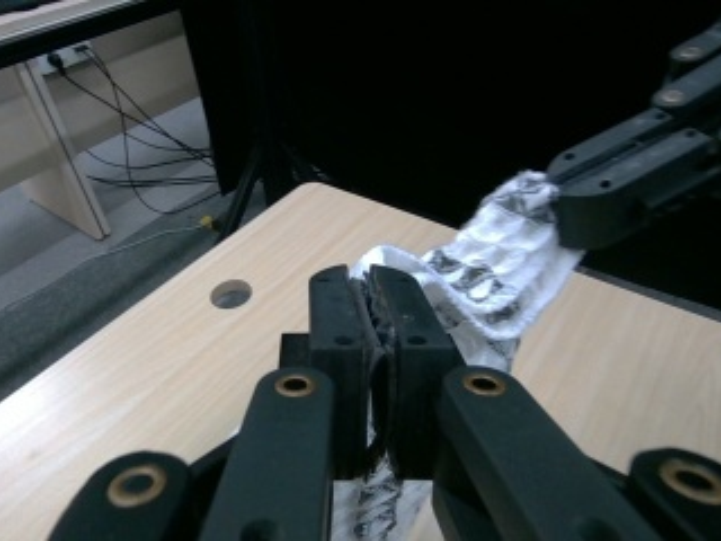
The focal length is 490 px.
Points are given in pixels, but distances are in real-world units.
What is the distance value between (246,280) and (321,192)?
203 mm

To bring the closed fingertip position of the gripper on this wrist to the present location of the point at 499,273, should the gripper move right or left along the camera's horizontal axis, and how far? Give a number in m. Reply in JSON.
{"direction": "right", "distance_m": 0.043}

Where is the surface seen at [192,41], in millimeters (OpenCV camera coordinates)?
(-459, -626, 1298)

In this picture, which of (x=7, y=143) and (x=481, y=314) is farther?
(x=7, y=143)

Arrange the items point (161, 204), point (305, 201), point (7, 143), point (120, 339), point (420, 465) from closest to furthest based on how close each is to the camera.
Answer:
1. point (420, 465)
2. point (120, 339)
3. point (305, 201)
4. point (7, 143)
5. point (161, 204)

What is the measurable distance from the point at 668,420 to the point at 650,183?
1.251 ft

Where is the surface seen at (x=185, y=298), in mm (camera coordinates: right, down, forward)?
(-205, 33, 560)

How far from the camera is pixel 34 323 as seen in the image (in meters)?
1.364

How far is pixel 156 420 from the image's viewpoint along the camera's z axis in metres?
0.440

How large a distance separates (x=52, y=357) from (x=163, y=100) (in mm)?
949

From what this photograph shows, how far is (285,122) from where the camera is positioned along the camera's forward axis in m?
1.520

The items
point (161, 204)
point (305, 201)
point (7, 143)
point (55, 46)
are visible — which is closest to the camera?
point (305, 201)

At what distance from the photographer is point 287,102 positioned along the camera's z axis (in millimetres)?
1483

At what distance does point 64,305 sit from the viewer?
4.648ft

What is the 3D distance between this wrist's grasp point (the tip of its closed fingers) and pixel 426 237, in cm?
52.7

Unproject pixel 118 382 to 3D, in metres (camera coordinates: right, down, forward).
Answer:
(-0.243, 0.112, 0.472)

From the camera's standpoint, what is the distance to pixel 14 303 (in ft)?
4.689

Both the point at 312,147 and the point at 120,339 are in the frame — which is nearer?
the point at 120,339

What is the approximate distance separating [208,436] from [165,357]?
0.111m

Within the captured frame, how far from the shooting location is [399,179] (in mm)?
1353

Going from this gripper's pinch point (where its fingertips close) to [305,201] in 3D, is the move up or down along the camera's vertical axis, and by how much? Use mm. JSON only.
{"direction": "up", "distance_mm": 107}

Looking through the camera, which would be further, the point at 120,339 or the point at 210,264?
the point at 210,264

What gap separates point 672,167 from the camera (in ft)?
0.452

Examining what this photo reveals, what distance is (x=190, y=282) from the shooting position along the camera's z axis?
580 millimetres

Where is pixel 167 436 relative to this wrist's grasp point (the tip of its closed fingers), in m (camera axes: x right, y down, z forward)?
(-0.174, 0.142, 0.314)

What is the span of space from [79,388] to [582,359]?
49.3 cm

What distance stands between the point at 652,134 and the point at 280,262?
0.493 metres
